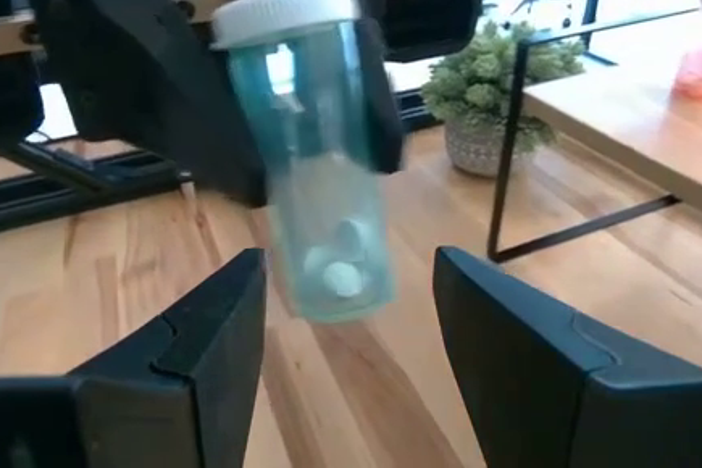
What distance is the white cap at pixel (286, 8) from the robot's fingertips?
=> 5.3 cm
